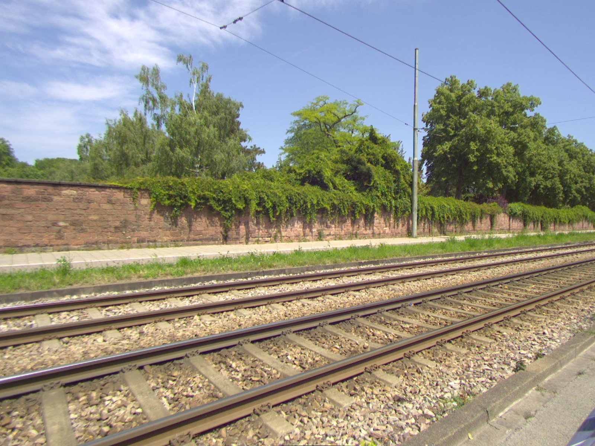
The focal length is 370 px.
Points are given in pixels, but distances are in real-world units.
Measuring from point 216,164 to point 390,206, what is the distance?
14.8 meters

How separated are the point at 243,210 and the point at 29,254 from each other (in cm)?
708

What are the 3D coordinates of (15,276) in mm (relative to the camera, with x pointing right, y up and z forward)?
(-5210, -950, 7123)

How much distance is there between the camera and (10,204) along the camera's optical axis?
11.1m

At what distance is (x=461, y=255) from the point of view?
1470cm

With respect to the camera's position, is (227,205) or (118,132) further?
(118,132)

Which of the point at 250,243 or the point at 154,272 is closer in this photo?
the point at 154,272

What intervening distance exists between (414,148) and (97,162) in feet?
159

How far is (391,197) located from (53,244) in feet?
54.2

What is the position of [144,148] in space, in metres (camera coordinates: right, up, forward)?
(-16.15, 7.65, 39.91)

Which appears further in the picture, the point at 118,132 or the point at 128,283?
the point at 118,132

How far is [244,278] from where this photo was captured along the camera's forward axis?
29.1ft

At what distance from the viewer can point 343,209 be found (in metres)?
19.0

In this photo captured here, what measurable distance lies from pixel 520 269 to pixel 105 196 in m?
13.6

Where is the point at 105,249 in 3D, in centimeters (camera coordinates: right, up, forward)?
(-634, -83, 1255)

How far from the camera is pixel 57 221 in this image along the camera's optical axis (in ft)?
38.7

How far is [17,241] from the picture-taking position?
11.2 metres

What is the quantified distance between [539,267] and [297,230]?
9867mm

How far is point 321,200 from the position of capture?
18.0 meters

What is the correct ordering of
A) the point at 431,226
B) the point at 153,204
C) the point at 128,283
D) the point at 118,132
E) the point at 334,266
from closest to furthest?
1. the point at 128,283
2. the point at 334,266
3. the point at 153,204
4. the point at 431,226
5. the point at 118,132

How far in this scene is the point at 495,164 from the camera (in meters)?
34.6

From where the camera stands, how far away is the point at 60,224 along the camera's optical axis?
11.8m

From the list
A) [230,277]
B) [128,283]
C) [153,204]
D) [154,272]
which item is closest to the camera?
[128,283]
